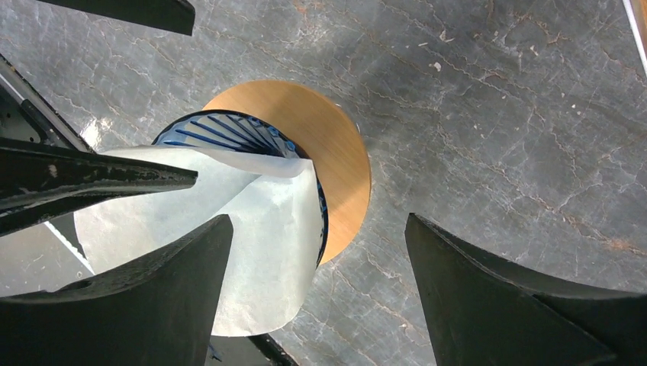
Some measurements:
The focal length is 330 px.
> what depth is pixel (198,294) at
4.3 inches.
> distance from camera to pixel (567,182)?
11.5 inches.
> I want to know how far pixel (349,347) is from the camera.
15.7 inches.
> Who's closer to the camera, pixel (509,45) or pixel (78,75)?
Pixel (509,45).
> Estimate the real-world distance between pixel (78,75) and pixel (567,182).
20.7 inches.
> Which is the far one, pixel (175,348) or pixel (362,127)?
Pixel (362,127).
